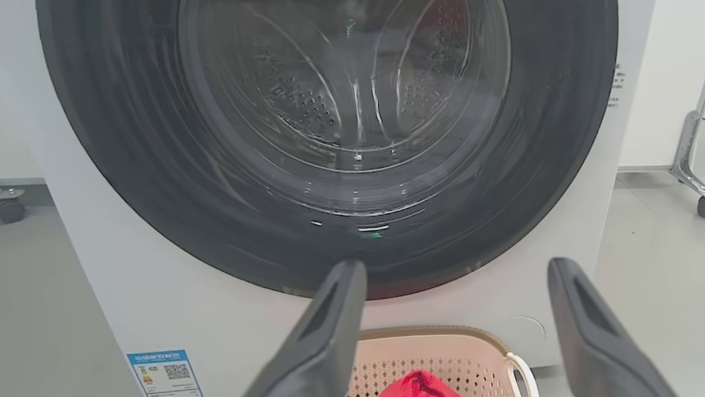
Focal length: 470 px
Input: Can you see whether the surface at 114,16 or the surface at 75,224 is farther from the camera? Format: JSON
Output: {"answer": "surface at 75,224"}
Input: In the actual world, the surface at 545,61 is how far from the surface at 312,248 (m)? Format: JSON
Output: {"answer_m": 0.277}
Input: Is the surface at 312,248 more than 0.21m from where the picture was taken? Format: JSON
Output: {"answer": true}
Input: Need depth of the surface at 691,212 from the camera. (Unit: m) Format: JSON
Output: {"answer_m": 0.988}
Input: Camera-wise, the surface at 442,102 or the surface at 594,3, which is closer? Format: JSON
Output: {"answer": "surface at 594,3"}
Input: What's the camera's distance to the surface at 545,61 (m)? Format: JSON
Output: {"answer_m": 0.388}
